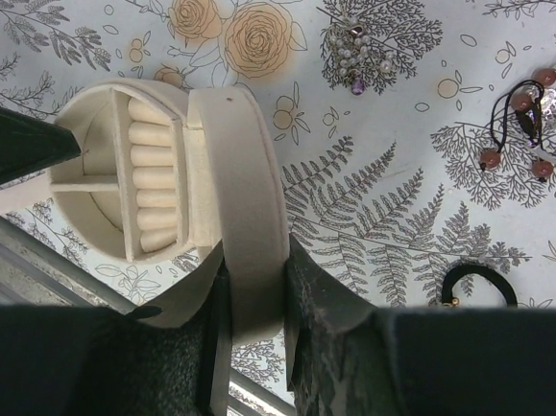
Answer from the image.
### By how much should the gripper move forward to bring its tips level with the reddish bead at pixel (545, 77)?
2.4 in.

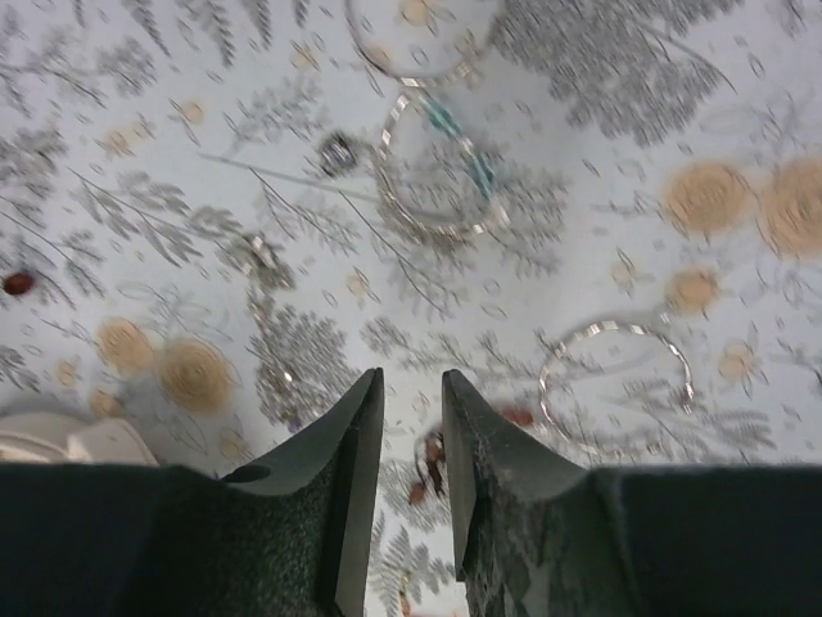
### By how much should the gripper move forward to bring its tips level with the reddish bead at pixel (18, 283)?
3.6 in.

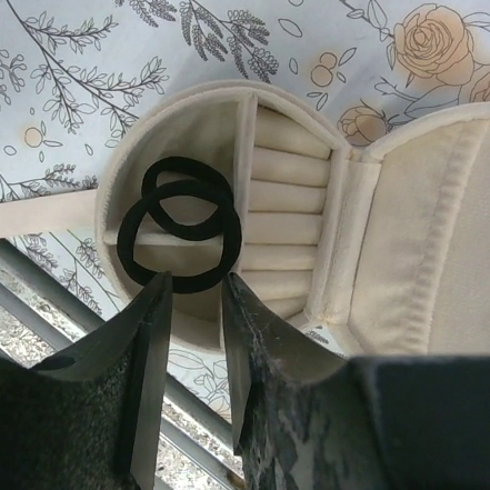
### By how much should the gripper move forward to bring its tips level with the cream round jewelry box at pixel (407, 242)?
0.4 in.

